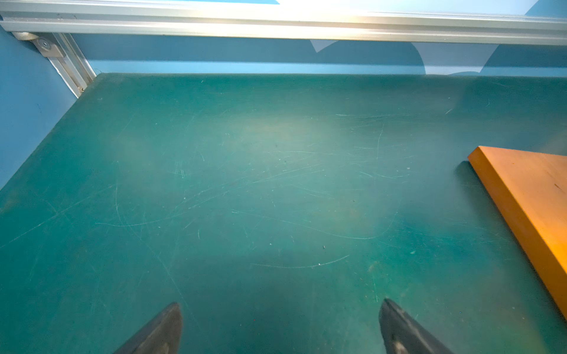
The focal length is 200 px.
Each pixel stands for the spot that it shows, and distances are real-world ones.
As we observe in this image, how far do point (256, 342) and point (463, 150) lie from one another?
31.5cm

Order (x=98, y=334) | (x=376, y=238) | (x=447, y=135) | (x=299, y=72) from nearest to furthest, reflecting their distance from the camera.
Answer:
(x=98, y=334) → (x=376, y=238) → (x=447, y=135) → (x=299, y=72)

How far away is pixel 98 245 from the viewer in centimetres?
16.6

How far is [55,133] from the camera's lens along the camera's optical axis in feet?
0.79

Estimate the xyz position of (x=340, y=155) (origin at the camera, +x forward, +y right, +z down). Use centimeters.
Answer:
(23.7, 7.2, -4.1)

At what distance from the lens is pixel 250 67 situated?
0.34 meters

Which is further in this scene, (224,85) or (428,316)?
(224,85)

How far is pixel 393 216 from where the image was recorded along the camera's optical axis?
0.19 m

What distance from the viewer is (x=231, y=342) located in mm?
133

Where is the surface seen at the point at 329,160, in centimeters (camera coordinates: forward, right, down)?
(23.1, 5.8, -3.4)

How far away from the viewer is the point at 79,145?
0.755 feet

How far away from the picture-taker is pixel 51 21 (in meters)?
0.24

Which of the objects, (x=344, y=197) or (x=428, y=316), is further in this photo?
(x=344, y=197)

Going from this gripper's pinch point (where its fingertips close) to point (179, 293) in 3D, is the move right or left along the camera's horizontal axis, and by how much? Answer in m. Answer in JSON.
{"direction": "left", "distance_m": 0.075}

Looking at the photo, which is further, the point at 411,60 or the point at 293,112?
the point at 411,60

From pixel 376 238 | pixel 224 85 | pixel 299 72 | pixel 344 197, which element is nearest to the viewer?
pixel 376 238

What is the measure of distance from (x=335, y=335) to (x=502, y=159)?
25.6cm

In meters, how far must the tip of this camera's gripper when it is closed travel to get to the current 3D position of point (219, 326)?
0.07

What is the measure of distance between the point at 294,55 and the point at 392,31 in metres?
0.15

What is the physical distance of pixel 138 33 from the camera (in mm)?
263

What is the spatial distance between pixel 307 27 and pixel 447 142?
9.62 inches

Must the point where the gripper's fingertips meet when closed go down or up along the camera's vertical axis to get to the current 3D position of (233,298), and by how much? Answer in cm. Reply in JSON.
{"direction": "down", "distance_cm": 2.4}

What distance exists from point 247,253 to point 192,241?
49mm

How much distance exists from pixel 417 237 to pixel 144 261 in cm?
23.8

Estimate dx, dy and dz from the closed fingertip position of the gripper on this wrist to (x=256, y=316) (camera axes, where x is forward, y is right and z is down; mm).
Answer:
(47, -17, 33)

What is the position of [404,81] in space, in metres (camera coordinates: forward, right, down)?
(0.353, 0.222, -0.185)

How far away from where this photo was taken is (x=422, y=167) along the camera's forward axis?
0.23 m
